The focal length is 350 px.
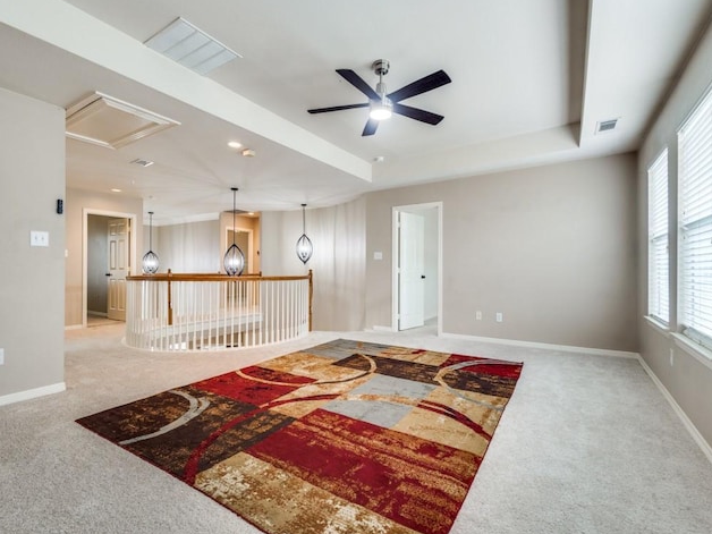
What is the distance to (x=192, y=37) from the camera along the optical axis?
8.60 ft

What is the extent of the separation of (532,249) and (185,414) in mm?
4581

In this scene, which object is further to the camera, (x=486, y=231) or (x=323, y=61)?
(x=486, y=231)

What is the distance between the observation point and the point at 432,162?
5.20 metres

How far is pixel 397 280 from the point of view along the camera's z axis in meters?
6.14

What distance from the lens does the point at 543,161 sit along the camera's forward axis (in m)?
4.67

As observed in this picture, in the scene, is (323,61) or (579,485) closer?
(579,485)

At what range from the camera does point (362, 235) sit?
7.82 meters

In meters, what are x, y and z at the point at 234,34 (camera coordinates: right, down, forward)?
(-0.90, -1.72, 2.60)

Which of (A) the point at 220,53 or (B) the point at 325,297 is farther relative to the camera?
(B) the point at 325,297

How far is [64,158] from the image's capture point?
3054mm

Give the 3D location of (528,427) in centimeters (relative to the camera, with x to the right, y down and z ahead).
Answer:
(120, 111, 245)

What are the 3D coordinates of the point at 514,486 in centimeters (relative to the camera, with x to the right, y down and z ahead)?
(80, 111, 179)

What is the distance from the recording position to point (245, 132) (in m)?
3.68

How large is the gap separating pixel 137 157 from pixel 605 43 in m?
5.06

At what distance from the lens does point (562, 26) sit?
250 centimetres

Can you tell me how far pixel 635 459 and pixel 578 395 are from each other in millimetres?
1079

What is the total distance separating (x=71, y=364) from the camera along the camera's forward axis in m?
3.94

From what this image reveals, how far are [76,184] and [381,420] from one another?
668 cm

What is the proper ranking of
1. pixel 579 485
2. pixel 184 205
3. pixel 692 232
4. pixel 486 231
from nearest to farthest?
pixel 579 485
pixel 692 232
pixel 486 231
pixel 184 205

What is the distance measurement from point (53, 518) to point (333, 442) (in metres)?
1.35

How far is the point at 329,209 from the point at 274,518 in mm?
7604

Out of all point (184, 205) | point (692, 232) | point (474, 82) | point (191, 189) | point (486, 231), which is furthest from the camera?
point (184, 205)
